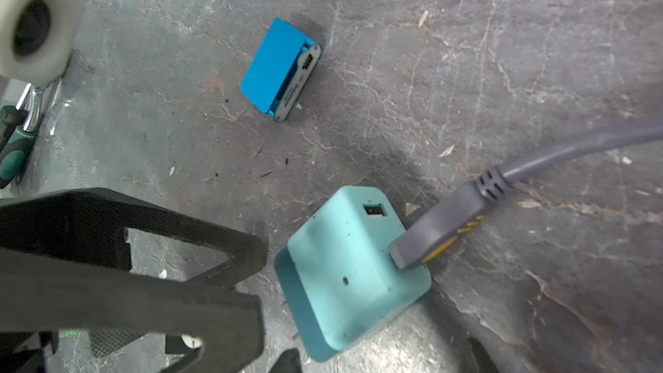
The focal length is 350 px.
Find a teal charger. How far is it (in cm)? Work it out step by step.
Position in the image: (345, 288)
Edge pixels: (314, 214), (378, 329)
Size in the image = sqrt((378 - 314)^2 + (329 - 214)^2) = 132 px
Actual size ≈ 4.2 cm
Depth = focal length * actual size / size in the image = 350 * 4.2 / 132 = 11.1 cm
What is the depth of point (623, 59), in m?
0.109
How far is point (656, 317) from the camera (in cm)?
9.6
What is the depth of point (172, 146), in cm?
22.9
